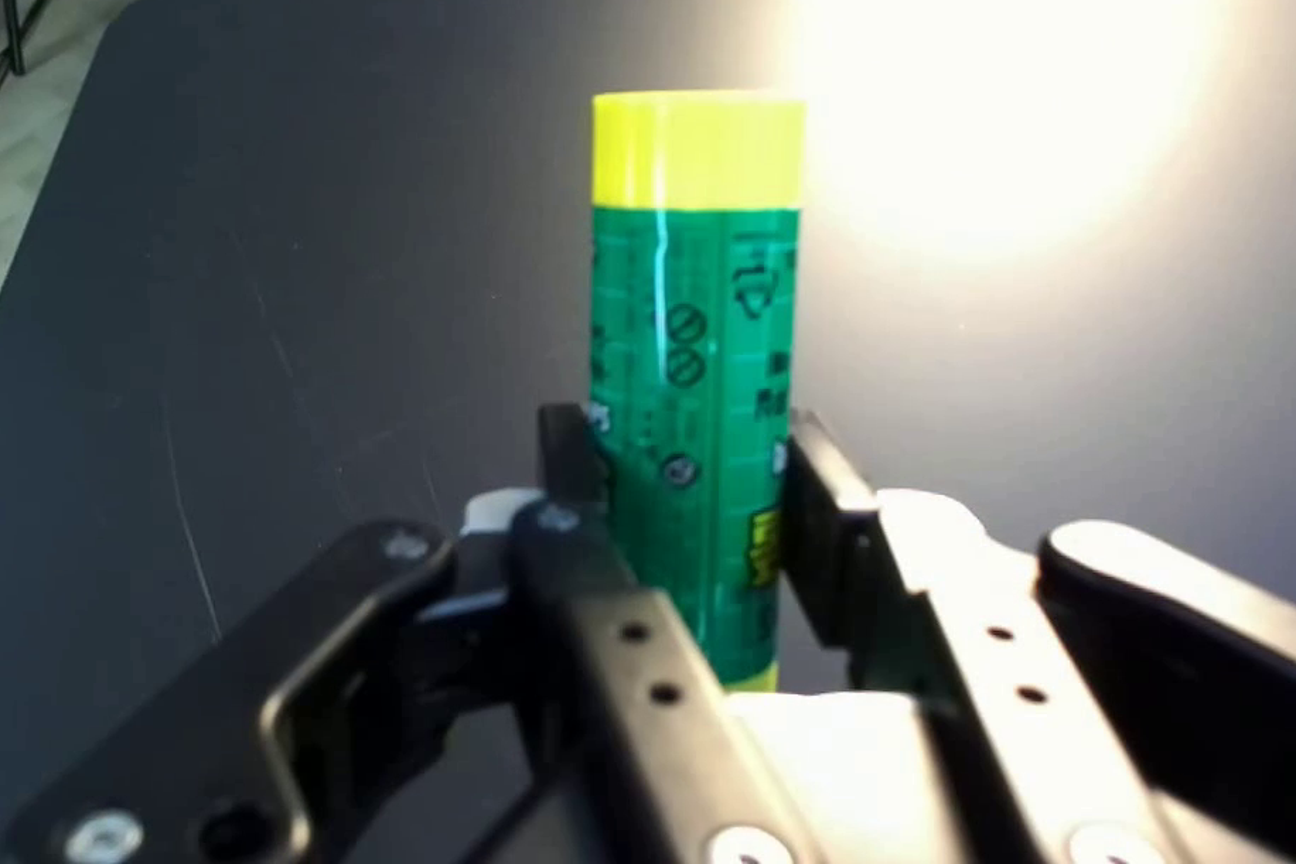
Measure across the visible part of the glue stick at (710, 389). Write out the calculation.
Actual size: about 2.9 cm
Endpoints: (588, 385), (790, 393)
Size in pixels = sqrt((790 - 588)^2 + (393 - 385)^2) = 202 px
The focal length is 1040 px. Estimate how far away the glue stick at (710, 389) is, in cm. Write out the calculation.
Distance from the camera = focal length * actual size / size in pixels = 1040 * 2.9 / 202 = 14.9 cm
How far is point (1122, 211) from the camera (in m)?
0.483
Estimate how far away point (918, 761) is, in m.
0.089
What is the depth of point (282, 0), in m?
0.686
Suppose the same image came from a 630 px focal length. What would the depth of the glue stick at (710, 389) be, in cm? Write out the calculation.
Distance from the camera = focal length * actual size / size in pixels = 630 * 2.9 / 202 = 9.0 cm
